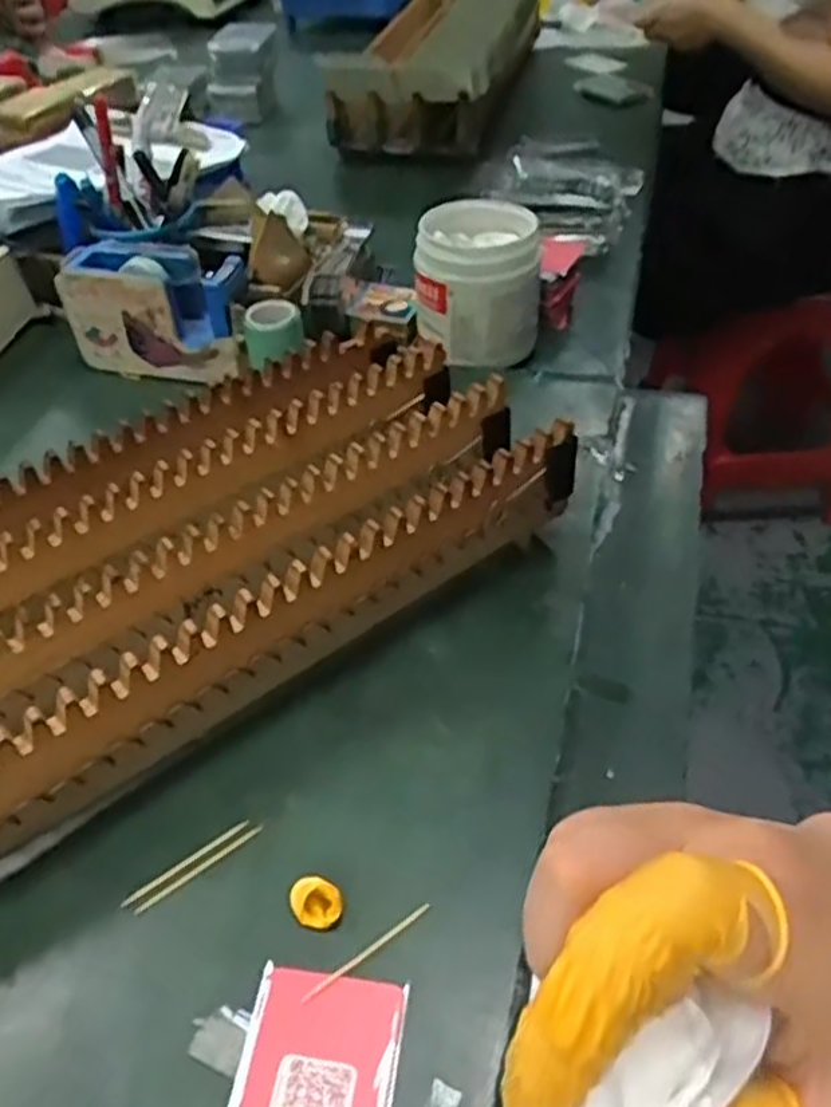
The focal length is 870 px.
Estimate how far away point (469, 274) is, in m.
0.639
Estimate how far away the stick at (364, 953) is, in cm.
35.0
